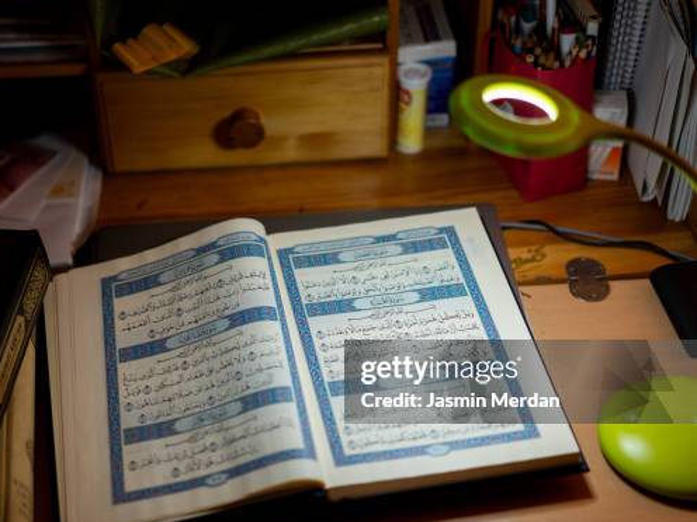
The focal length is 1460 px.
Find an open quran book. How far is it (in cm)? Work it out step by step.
Pixel: (269, 368)
Edge pixels: (54, 406), (526, 326)
Size in pixels = √((526 − 54)² + (406 − 326)²) = 479 px
True size ≈ 32.0 cm
Distance from the camera = focal length × true size ÷ size in pixels = 1460 × 32.0 ÷ 479 = 97.5 cm
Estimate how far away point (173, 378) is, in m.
0.97
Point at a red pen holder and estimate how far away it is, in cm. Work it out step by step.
Pixel: (557, 167)
Edge pixels: (545, 70), (551, 195)
Size in pixels = √((551 − 545)² + (195 − 70)²) = 125 px
True size ≈ 9.6 cm
Distance from the camera = focal length × true size ÷ size in pixels = 1460 × 9.6 ÷ 125 = 112.1 cm
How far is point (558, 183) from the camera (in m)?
1.14
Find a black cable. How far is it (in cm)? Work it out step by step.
Pixel: (599, 240)
Edge pixels: (503, 225), (690, 258)
Size in pixels = √((690 − 503)² + (258 − 225)²) = 190 px
True size ≈ 14.3 cm
Distance from the camera = focal length × true size ÷ size in pixels = 1460 × 14.3 ÷ 190 = 109.9 cm
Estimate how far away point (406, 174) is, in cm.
117.7
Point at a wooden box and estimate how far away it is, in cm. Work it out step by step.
Pixel: (248, 114)
Edge pixels: (101, 128), (388, 100)
Size in pixels = √((388 − 101)² + (128 − 100)²) = 288 px
True size ≈ 22.7 cm
Distance from the camera = focal length × true size ÷ size in pixels = 1460 × 22.7 ÷ 288 = 115.1 cm
